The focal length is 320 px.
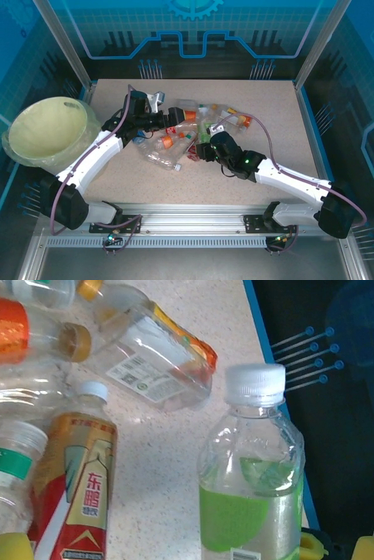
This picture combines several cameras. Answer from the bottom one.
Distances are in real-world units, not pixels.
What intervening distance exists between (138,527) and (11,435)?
182 mm

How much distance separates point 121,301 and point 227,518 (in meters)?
0.288

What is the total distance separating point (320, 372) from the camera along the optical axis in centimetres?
70.8

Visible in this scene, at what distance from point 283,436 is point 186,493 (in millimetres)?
290

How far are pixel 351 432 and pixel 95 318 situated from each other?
562mm

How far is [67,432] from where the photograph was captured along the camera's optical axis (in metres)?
0.288

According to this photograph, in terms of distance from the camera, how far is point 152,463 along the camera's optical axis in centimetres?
41.5

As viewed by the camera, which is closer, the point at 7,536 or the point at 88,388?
the point at 7,536

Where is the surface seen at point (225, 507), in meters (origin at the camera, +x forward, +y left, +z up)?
(0.175, -0.021, -0.048)

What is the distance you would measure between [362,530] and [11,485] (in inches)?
27.72

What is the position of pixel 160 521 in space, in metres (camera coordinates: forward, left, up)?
(0.401, 0.033, -0.128)

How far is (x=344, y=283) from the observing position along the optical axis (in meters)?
0.659

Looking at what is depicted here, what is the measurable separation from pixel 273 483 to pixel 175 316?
412mm

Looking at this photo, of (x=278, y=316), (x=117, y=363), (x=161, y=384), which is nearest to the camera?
(x=117, y=363)

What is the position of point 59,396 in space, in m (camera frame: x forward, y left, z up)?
(0.289, 0.114, 0.021)

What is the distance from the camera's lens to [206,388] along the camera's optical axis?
0.402 m

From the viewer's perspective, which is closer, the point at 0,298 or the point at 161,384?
the point at 0,298

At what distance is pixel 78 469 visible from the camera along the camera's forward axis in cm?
27.3

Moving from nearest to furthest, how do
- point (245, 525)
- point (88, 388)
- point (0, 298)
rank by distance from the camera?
point (245, 525) < point (0, 298) < point (88, 388)

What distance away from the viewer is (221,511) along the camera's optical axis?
6.98 inches

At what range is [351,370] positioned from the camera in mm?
668

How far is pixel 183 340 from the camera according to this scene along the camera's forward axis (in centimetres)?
40.7

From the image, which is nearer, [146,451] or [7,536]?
[7,536]
